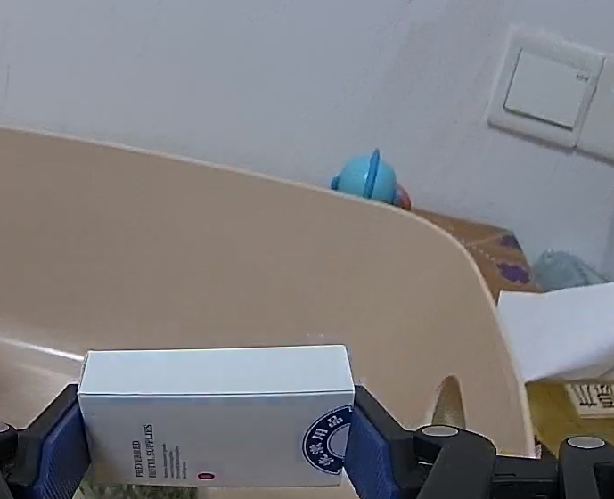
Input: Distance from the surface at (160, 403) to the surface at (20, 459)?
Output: Roughly 33 mm.
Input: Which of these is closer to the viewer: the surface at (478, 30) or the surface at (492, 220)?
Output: The surface at (478, 30).
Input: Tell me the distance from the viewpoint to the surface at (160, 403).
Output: Roughly 121 mm.
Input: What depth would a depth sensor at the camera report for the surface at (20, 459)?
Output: Roughly 92 mm.
